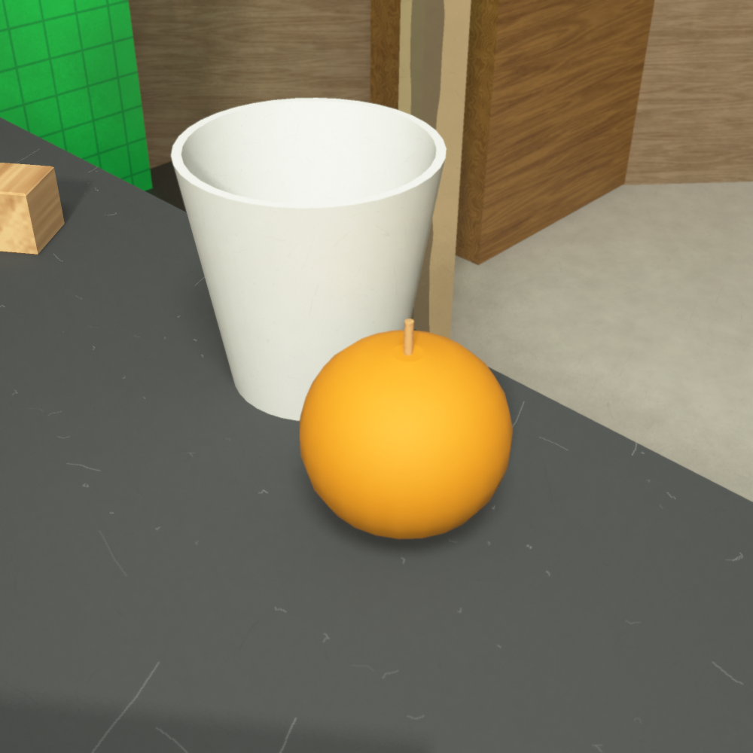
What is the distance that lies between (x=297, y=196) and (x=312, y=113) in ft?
0.099

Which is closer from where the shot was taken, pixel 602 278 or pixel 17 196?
pixel 17 196

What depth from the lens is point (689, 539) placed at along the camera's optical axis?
0.985 feet

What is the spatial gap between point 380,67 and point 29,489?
6.572 feet

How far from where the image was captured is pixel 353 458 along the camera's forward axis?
0.268 m

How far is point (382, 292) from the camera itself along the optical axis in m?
0.315

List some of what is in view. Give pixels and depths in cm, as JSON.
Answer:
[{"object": "cup", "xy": [306, 254], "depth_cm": 29.5}]

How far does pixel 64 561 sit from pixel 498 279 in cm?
194.9

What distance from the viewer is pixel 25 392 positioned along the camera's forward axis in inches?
14.00

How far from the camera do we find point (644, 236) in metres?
2.356

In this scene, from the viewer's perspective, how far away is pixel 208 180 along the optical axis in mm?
339

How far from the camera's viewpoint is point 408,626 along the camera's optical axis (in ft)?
0.893

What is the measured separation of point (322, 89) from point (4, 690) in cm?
224.8

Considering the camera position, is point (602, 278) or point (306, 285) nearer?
point (306, 285)

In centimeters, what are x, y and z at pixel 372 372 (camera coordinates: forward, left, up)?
(27.3, 0.1, 0.1)

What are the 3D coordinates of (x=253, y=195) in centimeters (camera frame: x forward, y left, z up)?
(35.8, 4.3, 6.4)

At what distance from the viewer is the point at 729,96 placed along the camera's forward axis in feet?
8.094

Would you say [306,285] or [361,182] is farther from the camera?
[361,182]
